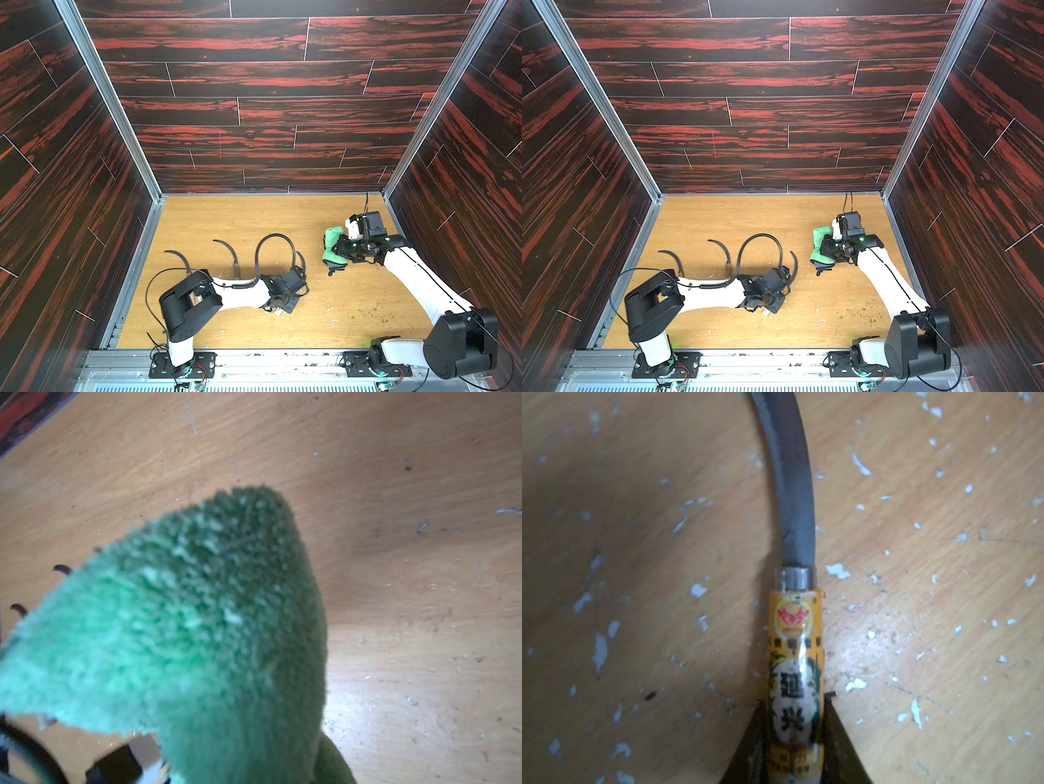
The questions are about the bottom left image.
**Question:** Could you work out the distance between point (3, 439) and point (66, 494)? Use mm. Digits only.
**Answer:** 317

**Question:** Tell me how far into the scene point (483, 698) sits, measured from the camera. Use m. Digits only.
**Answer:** 0.184

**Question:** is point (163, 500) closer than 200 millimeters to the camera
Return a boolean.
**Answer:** False

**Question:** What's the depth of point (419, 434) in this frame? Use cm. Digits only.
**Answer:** 19.6

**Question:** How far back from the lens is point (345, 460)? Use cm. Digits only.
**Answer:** 21.6

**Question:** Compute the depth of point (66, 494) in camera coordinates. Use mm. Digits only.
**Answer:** 390

